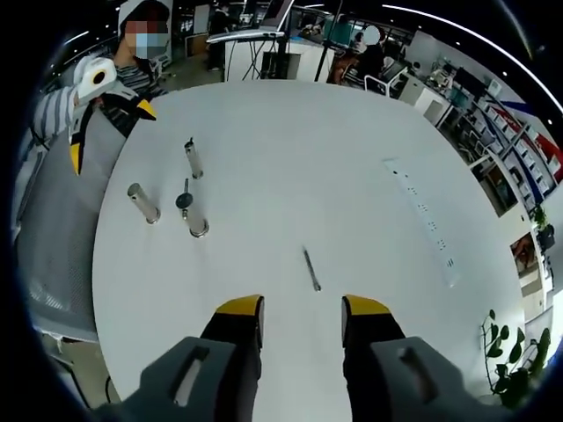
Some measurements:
How far does the camera sit from the spot at pixel x=432, y=185? [cm] No need to be exact. ~36 centimeters
What is the distance between the camera and the spot at pixel x=307, y=358? [cm] No need to be exact. ~16 centimeters
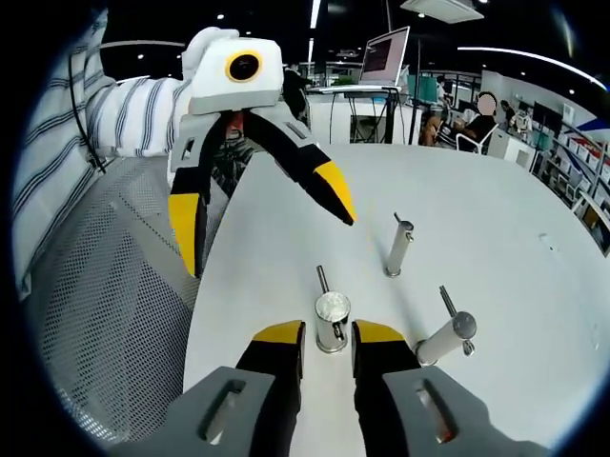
How far does the camera sit from the spot at pixel x=199, y=379? [cm] No need to be exact. ~12 centimeters
What is the distance between the camera and the spot at pixel x=408, y=228? [cm] No need to be exact. ~15 centimeters
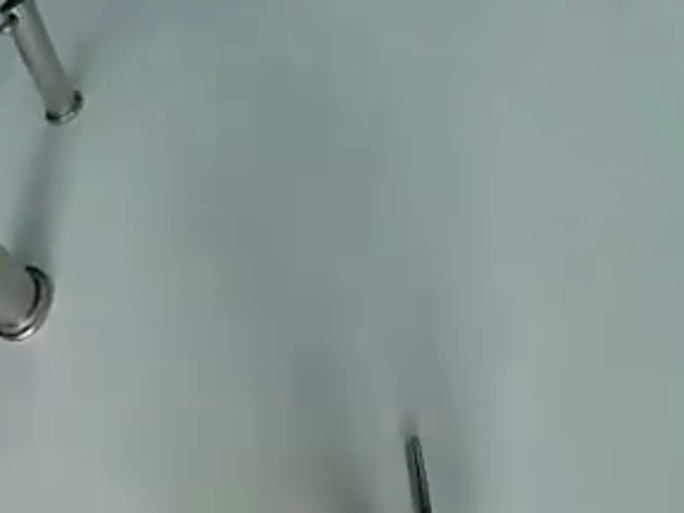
How far does the camera sit from the spot at pixel x=399, y=53? [cm] No need to be exact. ~21 centimeters
What is the distance between the camera and the spot at pixel x=358, y=163? [cm] No need to be exact. ~18 centimeters
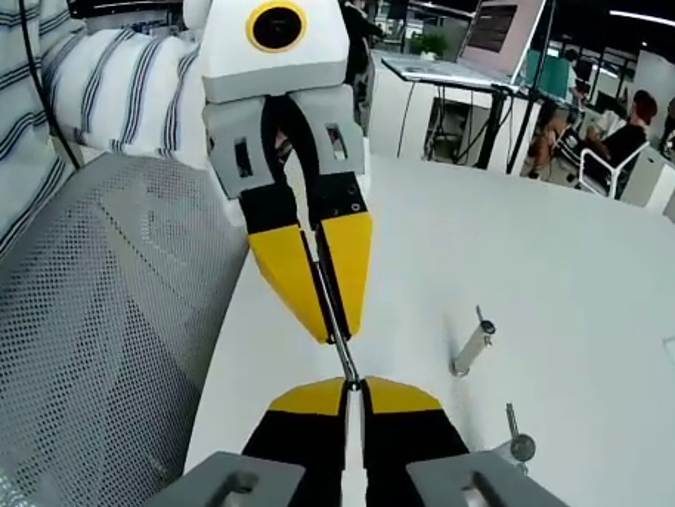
How far does the camera sit from the spot at pixel x=433, y=192? [cm] No need to be exact. ~48 centimeters
What is the distance between the camera and the spot at pixel x=401, y=355? [cm] No need to be exact. ~26 centimeters
